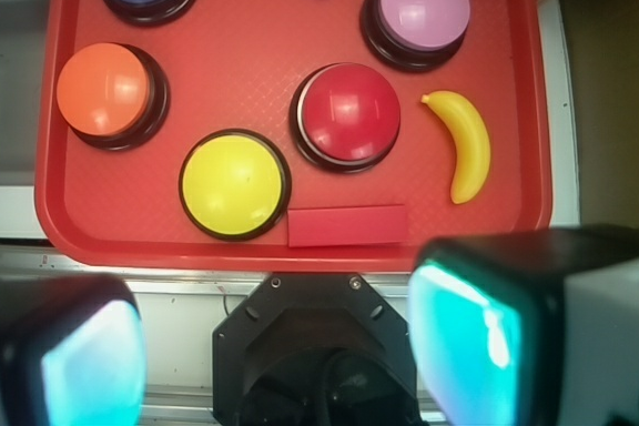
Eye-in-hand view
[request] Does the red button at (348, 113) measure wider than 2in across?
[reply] Yes
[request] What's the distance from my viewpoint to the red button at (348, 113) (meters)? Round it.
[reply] About 0.27m from the camera.
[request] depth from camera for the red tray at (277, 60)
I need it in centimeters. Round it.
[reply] It's roughly 30cm from the lens.
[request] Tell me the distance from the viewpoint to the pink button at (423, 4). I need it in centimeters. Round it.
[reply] Depth: 27cm.
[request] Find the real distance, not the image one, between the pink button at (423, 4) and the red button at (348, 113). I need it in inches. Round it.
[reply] It's about 4in.
